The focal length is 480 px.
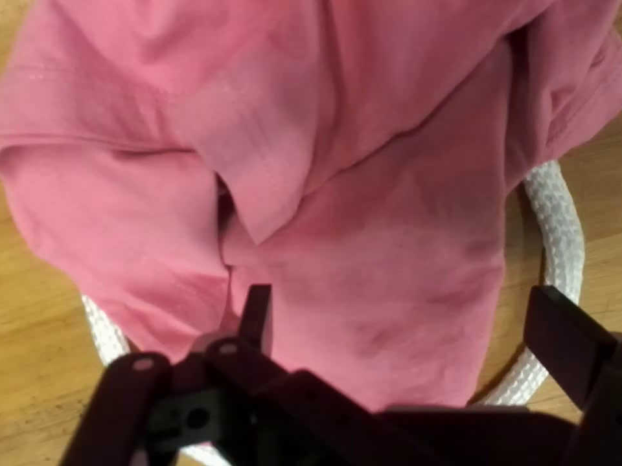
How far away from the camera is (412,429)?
0.09 metres

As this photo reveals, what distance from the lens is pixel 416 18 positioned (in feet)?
0.43

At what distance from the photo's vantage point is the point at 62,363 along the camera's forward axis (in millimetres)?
232

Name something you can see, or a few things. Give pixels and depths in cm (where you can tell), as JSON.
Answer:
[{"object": "pink cloth", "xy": [361, 213], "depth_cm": 16.1}, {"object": "white rope", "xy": [565, 240]}]

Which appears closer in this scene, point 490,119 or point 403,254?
point 490,119

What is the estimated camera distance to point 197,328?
0.19 m

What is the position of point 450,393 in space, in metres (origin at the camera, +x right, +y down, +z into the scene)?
(0.060, 0.069, 0.203)

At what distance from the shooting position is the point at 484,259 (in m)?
0.17

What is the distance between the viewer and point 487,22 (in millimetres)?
128

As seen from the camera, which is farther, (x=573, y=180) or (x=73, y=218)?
(x=573, y=180)

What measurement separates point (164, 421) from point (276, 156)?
0.08m

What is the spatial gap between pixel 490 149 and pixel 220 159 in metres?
0.08

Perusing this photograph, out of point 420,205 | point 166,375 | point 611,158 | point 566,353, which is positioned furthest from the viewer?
point 611,158

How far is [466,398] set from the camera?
206 mm

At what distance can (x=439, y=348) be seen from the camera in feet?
0.63

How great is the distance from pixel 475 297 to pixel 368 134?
2.95 inches

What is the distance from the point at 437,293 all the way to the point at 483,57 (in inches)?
3.29

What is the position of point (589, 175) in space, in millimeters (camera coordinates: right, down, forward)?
(106, -22, 180)
